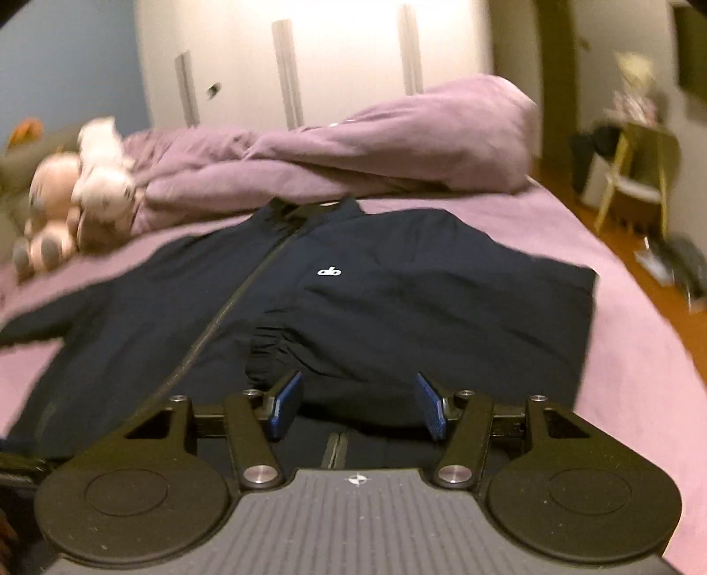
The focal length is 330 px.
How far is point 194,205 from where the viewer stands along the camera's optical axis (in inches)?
28.46

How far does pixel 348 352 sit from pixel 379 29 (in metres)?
2.135

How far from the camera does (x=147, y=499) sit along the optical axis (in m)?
0.041

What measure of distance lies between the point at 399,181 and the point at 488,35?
70.45 inches

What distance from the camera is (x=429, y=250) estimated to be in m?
0.375

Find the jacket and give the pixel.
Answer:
[398, 310]

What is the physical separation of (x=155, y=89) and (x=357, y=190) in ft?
7.866

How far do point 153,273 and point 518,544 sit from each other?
21.79 inches

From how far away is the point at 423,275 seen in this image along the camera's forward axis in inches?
11.43

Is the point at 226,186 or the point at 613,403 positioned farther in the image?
the point at 226,186

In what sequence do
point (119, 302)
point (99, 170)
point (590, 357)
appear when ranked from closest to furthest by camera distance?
point (590, 357) → point (119, 302) → point (99, 170)

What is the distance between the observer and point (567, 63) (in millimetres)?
1982

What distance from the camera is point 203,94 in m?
1.850

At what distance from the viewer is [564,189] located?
204.4 cm

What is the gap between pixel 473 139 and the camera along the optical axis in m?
0.540

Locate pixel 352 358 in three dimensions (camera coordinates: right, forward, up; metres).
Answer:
(-0.003, 0.236, -0.043)

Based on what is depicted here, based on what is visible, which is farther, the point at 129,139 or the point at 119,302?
the point at 129,139

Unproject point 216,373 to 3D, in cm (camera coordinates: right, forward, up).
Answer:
(-12.9, 27.7, -6.8)
